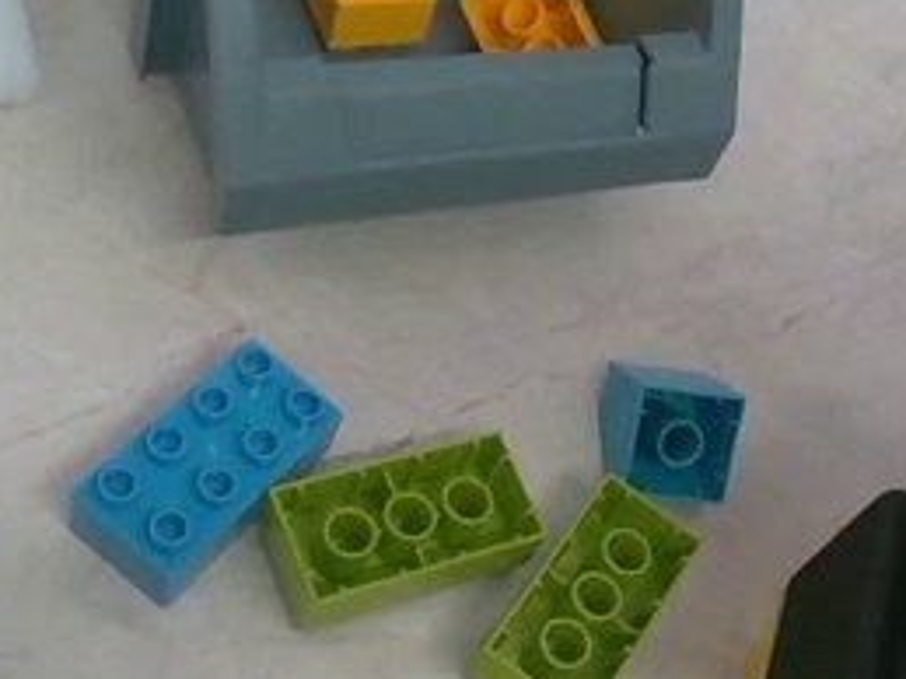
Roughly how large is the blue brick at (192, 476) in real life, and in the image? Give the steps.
Real span ≈ 6.6 cm
Opposite edges: (106, 561), (297, 375)
Span in pixels = sqrt((297 - 106)^2 + (561 - 375)^2) = 267 px
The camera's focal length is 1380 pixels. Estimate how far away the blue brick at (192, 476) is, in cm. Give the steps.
Depth = focal length * real span / span in pixels = 1380 * 6.6 / 267 = 34.1 cm
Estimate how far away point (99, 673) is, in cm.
31.8
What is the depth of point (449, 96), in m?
0.354
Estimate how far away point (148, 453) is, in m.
0.323
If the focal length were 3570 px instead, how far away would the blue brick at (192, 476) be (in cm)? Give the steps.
Depth = focal length * real span / span in pixels = 3570 * 6.6 / 267 = 88.2 cm
